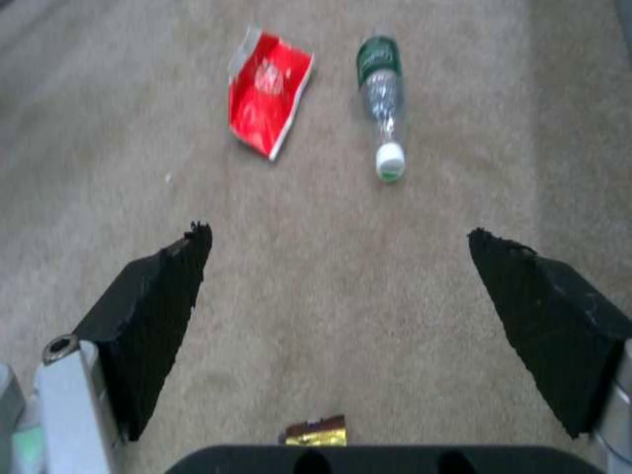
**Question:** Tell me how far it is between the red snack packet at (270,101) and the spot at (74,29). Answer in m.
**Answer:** 0.533

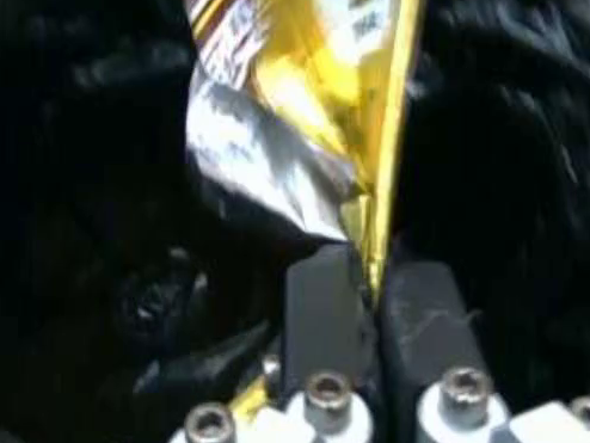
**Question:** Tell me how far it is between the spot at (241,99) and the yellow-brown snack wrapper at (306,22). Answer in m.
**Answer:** 0.018

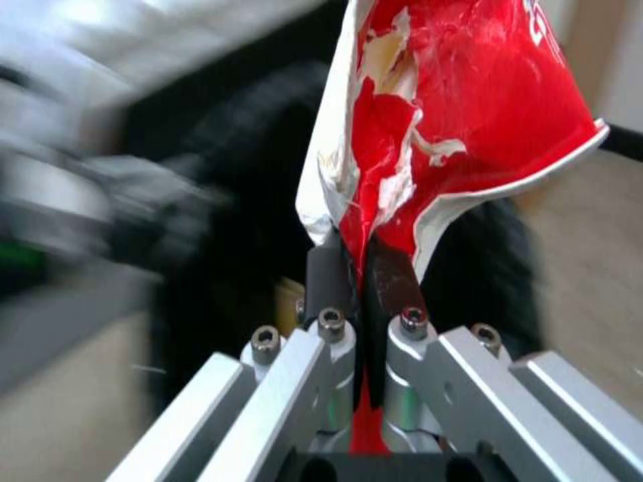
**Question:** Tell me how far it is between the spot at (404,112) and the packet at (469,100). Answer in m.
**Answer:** 0.024

